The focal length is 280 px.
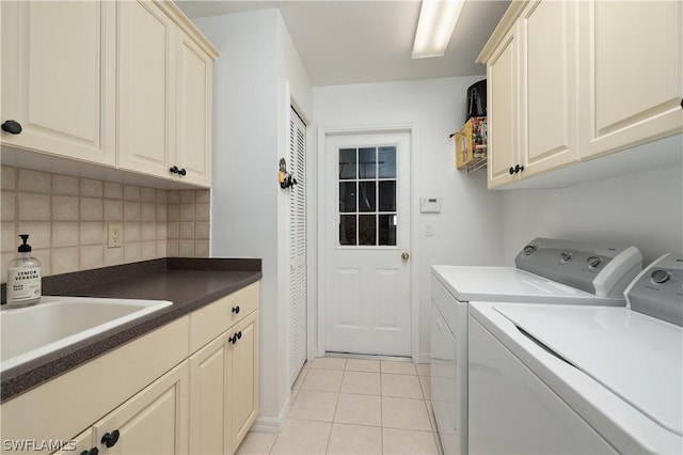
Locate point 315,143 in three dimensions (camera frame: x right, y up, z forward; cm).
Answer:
(-24, 78, 262)

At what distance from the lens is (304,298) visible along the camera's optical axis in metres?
2.53

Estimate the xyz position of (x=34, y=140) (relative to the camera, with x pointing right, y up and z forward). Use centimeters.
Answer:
(-89, 25, 82)

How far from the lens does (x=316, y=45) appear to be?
204 centimetres

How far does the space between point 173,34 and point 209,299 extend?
127 centimetres

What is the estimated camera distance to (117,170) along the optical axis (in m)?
1.12

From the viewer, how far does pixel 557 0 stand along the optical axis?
3.58 ft

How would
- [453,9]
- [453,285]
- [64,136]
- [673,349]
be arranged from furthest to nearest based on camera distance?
[453,9] > [453,285] > [64,136] > [673,349]

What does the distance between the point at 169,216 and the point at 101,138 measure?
0.82 metres

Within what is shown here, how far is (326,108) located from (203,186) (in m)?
1.48

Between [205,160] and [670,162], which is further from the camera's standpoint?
[205,160]

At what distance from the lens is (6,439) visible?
52 centimetres

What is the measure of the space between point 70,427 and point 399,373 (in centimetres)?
217

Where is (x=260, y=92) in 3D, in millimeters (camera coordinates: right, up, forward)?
(-477, 799, 1663)

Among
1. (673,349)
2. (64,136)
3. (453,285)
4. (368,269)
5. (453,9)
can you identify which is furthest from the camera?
(368,269)

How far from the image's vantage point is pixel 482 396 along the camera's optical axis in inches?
39.0

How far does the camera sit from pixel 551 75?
3.76 feet

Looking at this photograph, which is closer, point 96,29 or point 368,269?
point 96,29

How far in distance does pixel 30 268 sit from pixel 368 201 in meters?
2.19

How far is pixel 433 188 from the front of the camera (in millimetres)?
2516

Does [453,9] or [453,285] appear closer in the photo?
[453,285]

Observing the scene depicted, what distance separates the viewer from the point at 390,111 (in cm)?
256

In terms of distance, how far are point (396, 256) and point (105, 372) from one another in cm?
219
